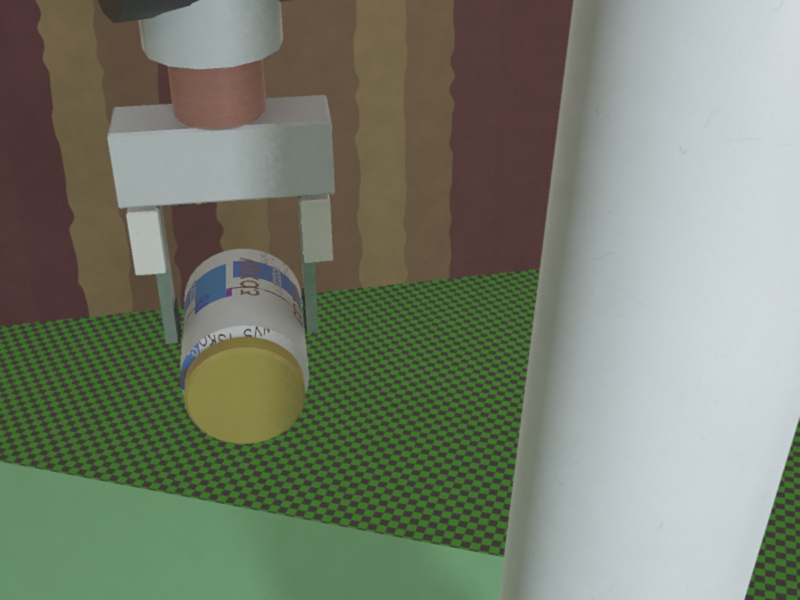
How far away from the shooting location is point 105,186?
2.544 metres

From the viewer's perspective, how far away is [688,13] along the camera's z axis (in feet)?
0.744

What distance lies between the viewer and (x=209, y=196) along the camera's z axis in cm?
64.0

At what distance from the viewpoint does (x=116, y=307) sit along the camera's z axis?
269.4 cm

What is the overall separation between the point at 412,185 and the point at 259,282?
2.014 m

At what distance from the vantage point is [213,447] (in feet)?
7.350

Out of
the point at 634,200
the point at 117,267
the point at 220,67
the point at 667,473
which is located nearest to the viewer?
the point at 634,200

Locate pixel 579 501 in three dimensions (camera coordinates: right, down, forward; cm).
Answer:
(4.9, 5.5, 30.6)

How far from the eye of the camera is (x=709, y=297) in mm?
258

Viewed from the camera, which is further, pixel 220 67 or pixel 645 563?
pixel 220 67

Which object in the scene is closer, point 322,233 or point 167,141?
point 167,141

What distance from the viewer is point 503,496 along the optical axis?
2.105 m

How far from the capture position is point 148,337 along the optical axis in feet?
8.555

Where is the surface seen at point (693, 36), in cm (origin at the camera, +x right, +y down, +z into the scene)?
(5.9, -5.3, 22.8)

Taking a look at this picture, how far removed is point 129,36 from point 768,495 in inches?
89.66

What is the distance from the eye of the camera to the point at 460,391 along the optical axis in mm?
2409

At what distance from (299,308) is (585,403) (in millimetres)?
455

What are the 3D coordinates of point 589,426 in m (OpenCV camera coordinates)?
(0.049, 0.033, 0.292)

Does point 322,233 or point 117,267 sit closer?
point 322,233

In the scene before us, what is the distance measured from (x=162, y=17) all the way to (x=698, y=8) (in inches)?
15.74

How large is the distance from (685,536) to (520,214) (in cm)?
253.1

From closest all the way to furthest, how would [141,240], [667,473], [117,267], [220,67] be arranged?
[667,473], [220,67], [141,240], [117,267]

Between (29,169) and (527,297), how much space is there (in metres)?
1.196
